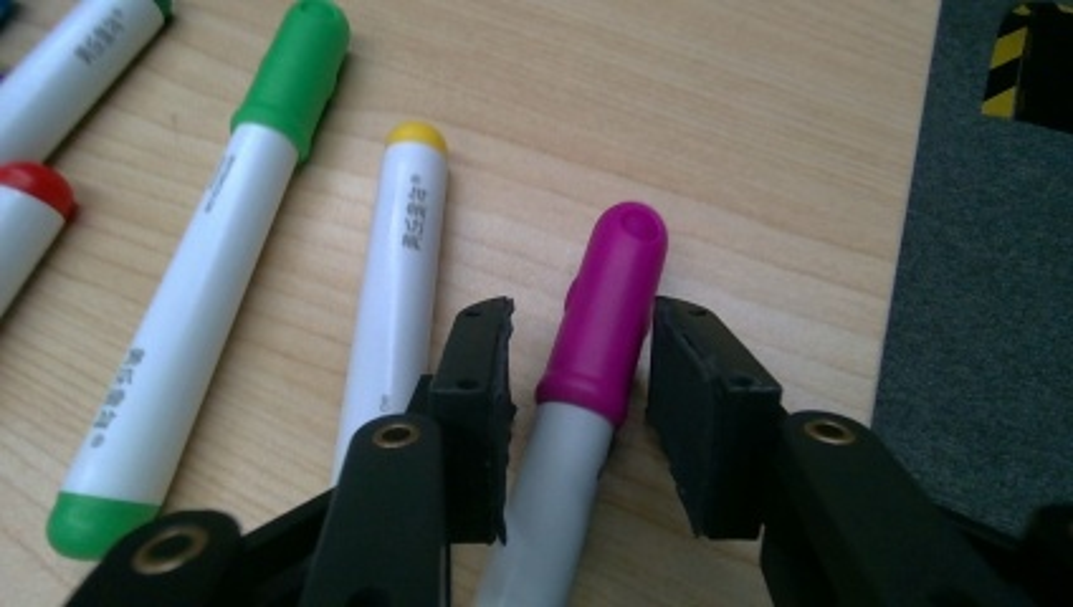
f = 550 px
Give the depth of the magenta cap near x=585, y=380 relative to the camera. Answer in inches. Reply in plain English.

Along the camera's viewing axis, the magenta cap near x=585, y=380 is 4.0 inches out.

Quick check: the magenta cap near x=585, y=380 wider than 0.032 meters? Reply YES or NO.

NO

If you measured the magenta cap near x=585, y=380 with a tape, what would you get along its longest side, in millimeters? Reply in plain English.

The longest visible dimension of the magenta cap near x=585, y=380 is 38 millimeters.

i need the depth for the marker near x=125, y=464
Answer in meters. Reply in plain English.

From where the picture was taken, the marker near x=125, y=464 is about 0.101 meters away.

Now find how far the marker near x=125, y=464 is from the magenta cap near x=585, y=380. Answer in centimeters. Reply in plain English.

distance from the magenta cap near x=585, y=380 to the marker near x=125, y=464 is roughly 8.7 centimeters

